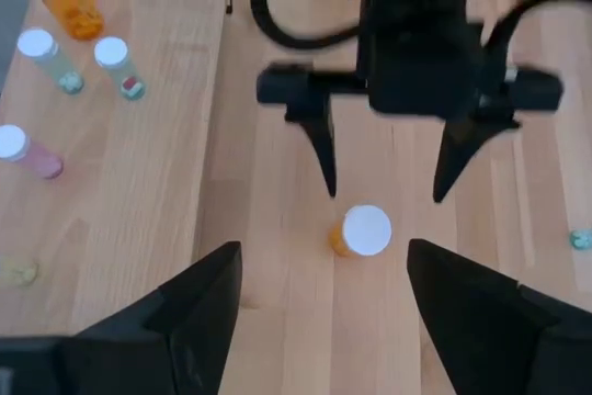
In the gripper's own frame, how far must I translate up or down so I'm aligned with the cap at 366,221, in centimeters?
Down by 7.8 cm.
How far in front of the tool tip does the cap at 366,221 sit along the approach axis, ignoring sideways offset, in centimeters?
19.3 cm.
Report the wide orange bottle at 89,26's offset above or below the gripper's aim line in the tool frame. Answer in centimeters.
Up by 8.9 cm.
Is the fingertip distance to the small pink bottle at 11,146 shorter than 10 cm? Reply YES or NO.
NO.
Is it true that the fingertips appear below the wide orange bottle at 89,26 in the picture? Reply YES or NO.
YES.
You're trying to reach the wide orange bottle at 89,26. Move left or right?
Left.
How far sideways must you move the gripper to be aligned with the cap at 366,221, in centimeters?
Right by 5.2 cm.
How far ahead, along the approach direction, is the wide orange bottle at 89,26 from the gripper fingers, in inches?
11.5 in.
